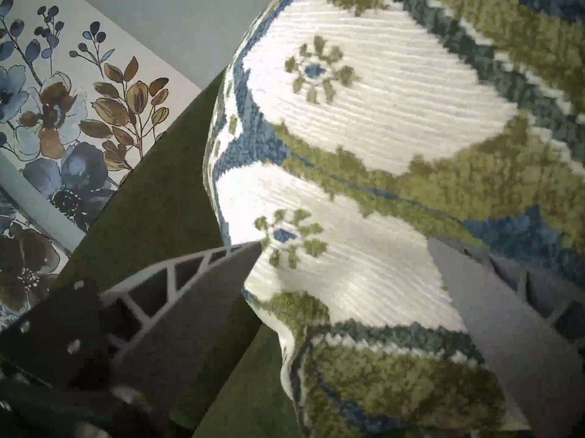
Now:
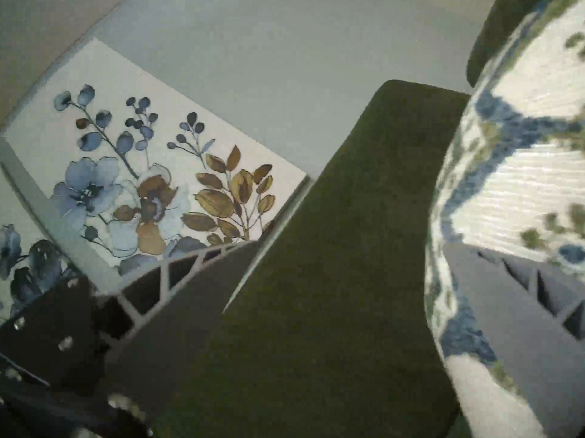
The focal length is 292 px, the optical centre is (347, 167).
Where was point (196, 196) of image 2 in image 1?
[93, 104]
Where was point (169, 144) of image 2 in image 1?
[71, 53]
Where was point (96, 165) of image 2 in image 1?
[7, 73]
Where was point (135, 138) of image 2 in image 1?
[42, 46]
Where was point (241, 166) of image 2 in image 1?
[138, 78]
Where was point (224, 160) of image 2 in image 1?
[122, 70]
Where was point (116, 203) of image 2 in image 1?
[22, 110]
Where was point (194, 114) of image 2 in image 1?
[97, 23]
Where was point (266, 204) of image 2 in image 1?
[160, 116]
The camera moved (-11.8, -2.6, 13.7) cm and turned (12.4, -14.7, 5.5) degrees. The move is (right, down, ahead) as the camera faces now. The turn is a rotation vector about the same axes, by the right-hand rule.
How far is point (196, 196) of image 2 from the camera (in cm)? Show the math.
Match in image 1: (93, 104)
Lens distortion: too large to triangulate
Depth by eye: about 92.7 cm
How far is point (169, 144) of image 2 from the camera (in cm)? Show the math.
Match in image 1: (71, 53)
Lens distortion: too large to triangulate
Depth by eye: about 98.5 cm
